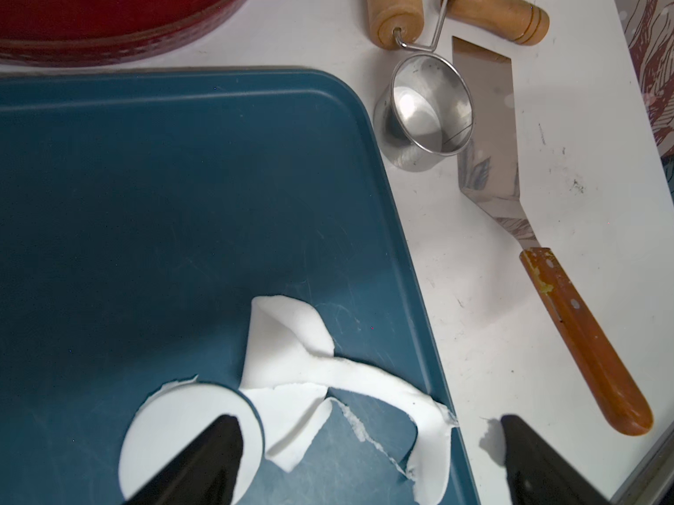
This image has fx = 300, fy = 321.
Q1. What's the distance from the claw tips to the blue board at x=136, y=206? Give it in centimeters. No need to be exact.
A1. 16

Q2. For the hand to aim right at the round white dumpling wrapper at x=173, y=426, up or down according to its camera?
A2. down

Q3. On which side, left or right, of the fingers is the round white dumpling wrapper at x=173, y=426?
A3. left

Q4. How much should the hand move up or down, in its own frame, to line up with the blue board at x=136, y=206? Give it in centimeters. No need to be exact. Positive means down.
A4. -4

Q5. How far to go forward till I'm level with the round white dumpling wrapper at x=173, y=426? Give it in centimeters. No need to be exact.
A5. 4

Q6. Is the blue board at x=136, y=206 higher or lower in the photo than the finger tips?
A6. higher

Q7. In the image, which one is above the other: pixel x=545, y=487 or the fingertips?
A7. the fingertips

